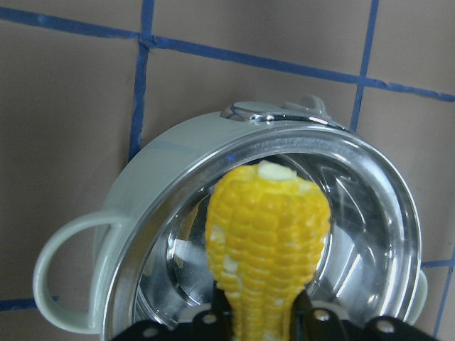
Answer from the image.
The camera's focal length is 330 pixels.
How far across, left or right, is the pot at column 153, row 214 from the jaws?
left by 5.3cm
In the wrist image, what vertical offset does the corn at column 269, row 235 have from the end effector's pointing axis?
up by 3.9cm
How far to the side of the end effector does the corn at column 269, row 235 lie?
right by 0.2cm
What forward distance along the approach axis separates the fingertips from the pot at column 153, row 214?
~2.0cm
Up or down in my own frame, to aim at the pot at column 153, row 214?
up
